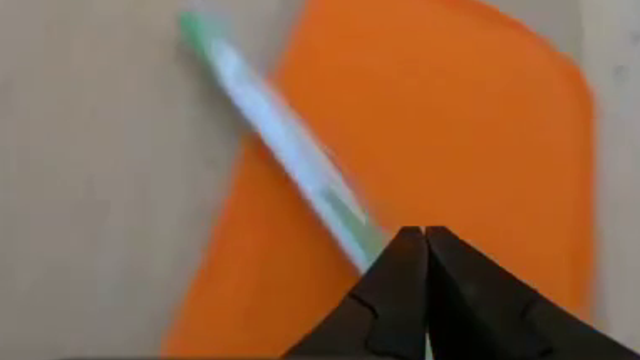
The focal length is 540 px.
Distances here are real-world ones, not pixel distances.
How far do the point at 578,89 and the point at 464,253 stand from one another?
11.1 cm

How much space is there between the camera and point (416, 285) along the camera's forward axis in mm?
77

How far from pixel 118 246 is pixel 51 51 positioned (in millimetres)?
53

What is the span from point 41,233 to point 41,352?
0.025 metres

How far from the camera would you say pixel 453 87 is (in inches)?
6.24

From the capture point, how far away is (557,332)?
0.203 ft

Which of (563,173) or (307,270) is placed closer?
(307,270)

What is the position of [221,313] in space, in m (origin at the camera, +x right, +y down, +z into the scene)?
(-0.021, 0.029, 0.123)

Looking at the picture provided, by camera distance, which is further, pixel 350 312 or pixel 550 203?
pixel 550 203

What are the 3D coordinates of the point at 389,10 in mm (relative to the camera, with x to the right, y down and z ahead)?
(22, -53, 165)

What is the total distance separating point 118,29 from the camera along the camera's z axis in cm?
14.4

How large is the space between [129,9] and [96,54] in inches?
0.65

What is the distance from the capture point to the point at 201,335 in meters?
0.120

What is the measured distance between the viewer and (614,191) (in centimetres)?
16.1

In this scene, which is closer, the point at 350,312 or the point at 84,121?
the point at 350,312

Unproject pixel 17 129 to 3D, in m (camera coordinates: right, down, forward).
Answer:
(-0.069, -0.012, 0.129)

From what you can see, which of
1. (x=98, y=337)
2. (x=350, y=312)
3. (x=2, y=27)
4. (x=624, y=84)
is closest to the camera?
(x=350, y=312)

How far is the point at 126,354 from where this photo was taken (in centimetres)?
11.7

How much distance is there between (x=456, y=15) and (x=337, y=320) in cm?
13.2

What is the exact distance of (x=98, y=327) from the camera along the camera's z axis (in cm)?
11.8

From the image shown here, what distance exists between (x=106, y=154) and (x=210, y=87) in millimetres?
31

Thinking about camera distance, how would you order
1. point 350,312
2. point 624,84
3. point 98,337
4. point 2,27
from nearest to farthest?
point 350,312 → point 98,337 → point 2,27 → point 624,84

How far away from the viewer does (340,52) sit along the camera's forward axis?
0.155m
